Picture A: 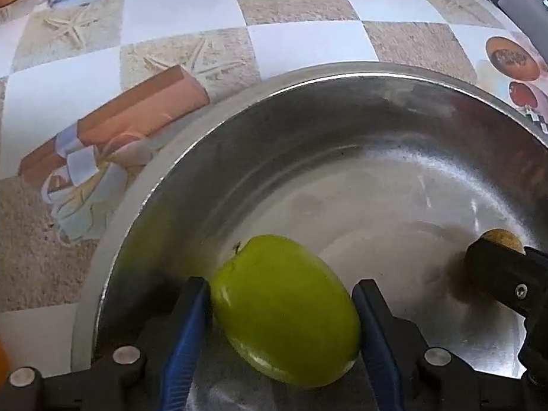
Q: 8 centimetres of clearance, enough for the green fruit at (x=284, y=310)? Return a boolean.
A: true
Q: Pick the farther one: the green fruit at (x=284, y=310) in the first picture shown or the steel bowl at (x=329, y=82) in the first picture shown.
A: the steel bowl
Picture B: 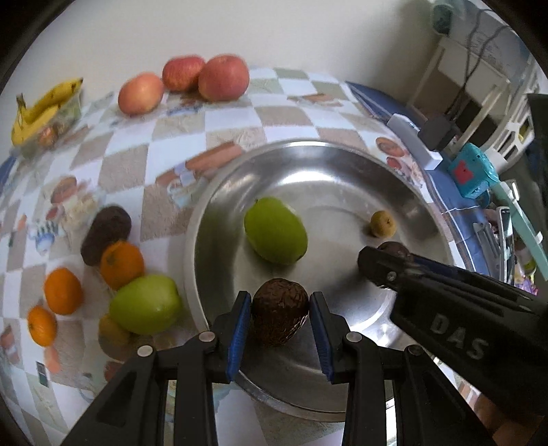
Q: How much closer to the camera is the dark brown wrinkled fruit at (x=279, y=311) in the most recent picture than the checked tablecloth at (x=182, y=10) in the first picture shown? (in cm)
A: 7.0 centimetres
